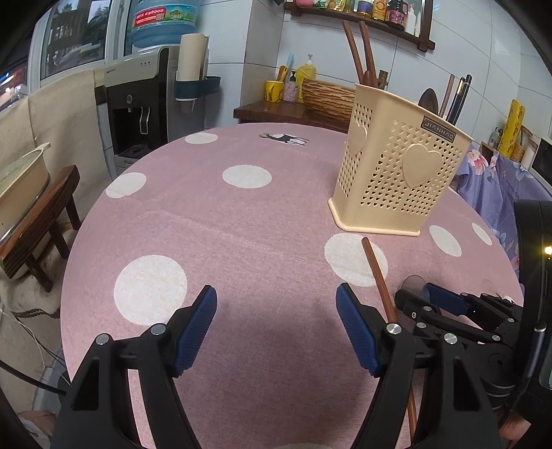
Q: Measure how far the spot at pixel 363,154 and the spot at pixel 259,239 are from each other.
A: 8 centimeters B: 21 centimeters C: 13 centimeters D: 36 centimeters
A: C
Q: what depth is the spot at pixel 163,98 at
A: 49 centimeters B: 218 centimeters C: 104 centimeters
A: A
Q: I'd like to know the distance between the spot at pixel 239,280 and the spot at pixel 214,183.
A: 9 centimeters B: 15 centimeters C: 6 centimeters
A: B
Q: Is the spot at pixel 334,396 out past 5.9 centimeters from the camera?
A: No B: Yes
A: B
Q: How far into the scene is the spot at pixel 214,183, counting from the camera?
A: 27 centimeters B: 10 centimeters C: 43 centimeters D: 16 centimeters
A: A
